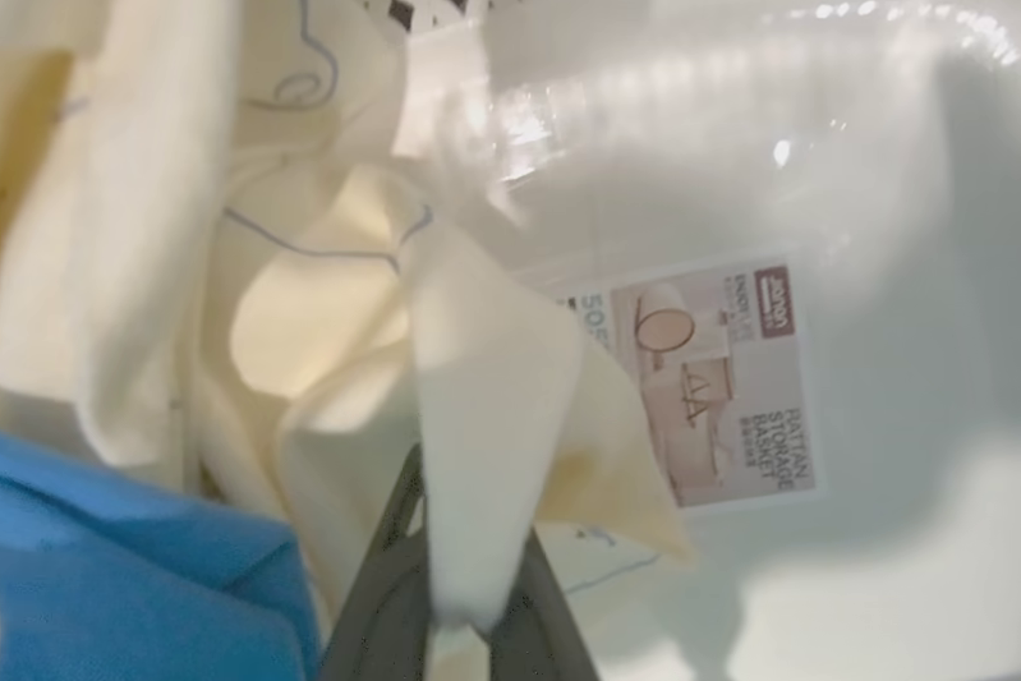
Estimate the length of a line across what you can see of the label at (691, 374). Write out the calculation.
True size ~ 5.7 cm
Edges: (676, 271), (711, 505)
Apparent size = sqrt((711 - 676)**2 + (505 - 271)**2) = 237 px
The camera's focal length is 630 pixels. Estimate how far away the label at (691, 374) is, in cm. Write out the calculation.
Distance = focal length * true size / apparent size = 630 * 5.7 / 237 = 15.2 cm
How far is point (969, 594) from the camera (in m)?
0.152
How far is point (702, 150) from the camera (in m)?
0.139
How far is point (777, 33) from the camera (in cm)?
13.0
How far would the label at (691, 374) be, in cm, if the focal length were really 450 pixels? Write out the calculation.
Distance = focal length * true size / apparent size = 450 * 5.7 / 237 = 10.8 cm
